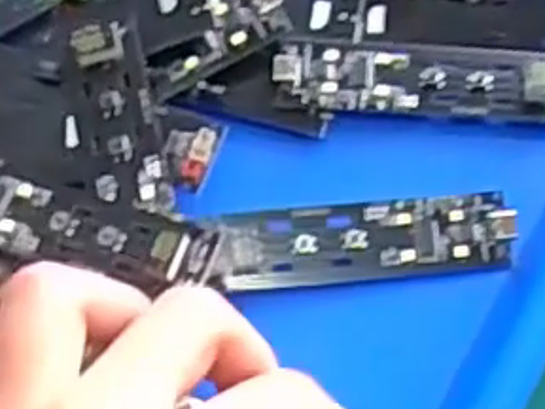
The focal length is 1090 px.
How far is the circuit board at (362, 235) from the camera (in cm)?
32.0
